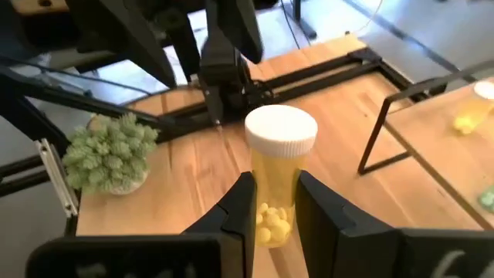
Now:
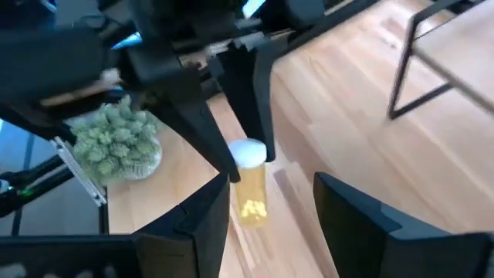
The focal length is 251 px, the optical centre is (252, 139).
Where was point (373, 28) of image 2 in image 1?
[351, 98]
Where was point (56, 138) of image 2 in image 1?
[43, 140]
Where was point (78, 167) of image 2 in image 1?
[57, 173]
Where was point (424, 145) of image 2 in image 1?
[385, 200]
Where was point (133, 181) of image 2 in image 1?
[113, 196]
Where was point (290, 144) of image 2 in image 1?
hidden
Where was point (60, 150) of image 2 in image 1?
[43, 153]
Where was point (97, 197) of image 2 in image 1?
[69, 207]
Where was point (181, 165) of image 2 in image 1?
[165, 187]
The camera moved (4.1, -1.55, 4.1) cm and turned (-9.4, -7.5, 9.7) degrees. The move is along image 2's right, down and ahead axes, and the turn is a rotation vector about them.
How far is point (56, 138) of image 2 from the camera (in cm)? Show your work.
Same point in image 1: (43, 140)
Lens distortion: small
Corrected for the turn = (43, 140) rotated by (9.4, 7.5, -9.7) degrees = (93, 130)
Disparity in x = 93 - 56 = 37 px
Pixels from centre = 93 - 252 = -159 px
Depth = (focal length × move right - pixels from centre × move ahead) / disparity = (251 × 4.1 - (-159) × 4.1) / 37 = (1029.1 - (-651.9)) / 37 = 1681 / 37 = 45.4 cm
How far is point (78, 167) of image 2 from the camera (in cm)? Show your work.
Same point in image 1: (57, 173)
Lens distortion: small
Corrected for the turn = (57, 173) rotated by (9.4, 7.5, -9.7) degrees = (112, 157)
Disparity in x = 112 - 78 = 34 px
Pixels from centre = 112 - 252 = -140 px
Depth = (focal length × move right - pixels from centre × move ahead) / disparity = (251 × 4.1 - (-140) × 4.1) / 34 = (1029.1 - (-574)) / 34 = 1603.1 / 34 = 47.1 cm
